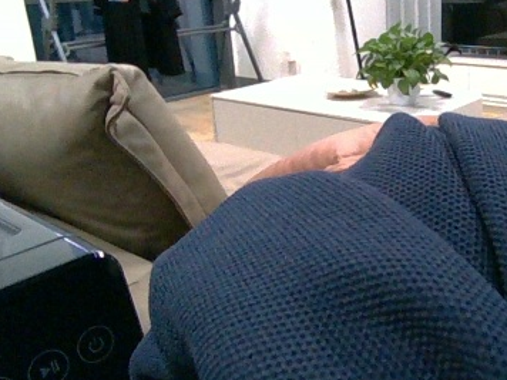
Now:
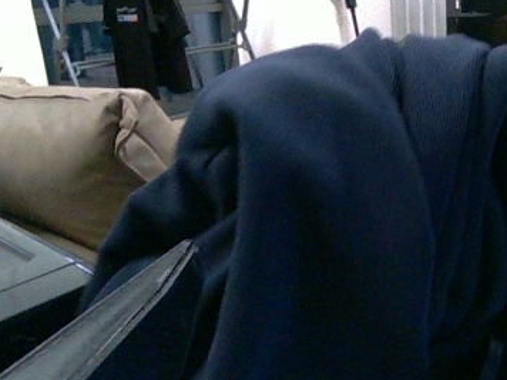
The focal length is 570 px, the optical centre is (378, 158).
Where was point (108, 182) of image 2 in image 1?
[99, 160]
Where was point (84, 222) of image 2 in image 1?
[74, 201]
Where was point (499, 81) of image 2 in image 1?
moved
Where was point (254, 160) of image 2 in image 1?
moved
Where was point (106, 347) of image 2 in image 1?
on the gripper
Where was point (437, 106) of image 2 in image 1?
moved
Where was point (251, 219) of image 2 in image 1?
moved
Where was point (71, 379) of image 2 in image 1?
on the gripper
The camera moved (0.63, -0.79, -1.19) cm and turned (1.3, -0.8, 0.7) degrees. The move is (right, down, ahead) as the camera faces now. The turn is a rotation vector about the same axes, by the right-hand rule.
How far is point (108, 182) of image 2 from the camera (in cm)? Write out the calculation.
Same point in image 1: (99, 160)
Lens distortion: small
Without the rotation = (99, 160) rotated by (-1.3, 0.8, -0.7) degrees = (109, 176)
Shift in y = 176 - 182 = -6 px, too small to triangulate
Depth ≈ 66.2 cm
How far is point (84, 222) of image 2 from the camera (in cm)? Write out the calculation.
Same point in image 1: (74, 201)
Lens distortion: small
Without the rotation = (74, 201) rotated by (-1.3, 0.8, -0.7) degrees = (84, 217)
Shift in y = 217 - 222 = -5 px, too small to triangulate
Depth ≈ 69.3 cm
